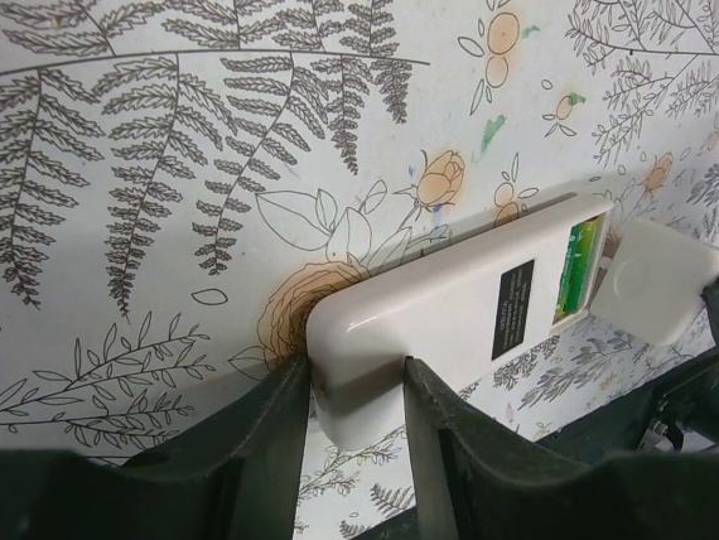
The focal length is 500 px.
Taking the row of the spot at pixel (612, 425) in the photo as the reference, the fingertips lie above it.
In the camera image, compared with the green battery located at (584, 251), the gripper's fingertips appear lower.
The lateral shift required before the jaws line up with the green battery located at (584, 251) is 3 inches right.
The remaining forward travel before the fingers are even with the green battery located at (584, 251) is 2 inches.
